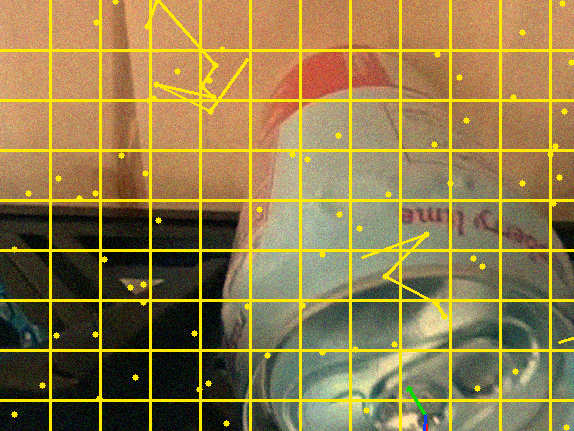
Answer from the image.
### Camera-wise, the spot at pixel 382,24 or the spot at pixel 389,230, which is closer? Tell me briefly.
Closer: the spot at pixel 389,230

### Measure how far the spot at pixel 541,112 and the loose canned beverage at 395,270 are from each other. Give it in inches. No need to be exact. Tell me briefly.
Somewhere around 5 inches.

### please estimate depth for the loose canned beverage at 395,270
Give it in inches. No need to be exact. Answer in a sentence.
I'd say 3 inches.

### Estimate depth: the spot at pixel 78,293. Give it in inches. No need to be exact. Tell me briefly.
6 inches from the camera.

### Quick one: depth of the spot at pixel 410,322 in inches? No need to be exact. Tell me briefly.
3 inches from the camera.

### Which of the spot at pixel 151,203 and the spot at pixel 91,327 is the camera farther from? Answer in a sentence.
The spot at pixel 151,203 is deeper.

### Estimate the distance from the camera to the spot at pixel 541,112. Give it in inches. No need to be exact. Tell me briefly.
Depth: 7 inches.

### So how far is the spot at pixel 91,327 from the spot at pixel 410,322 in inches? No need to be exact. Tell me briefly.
About 2 inches, straight-line.

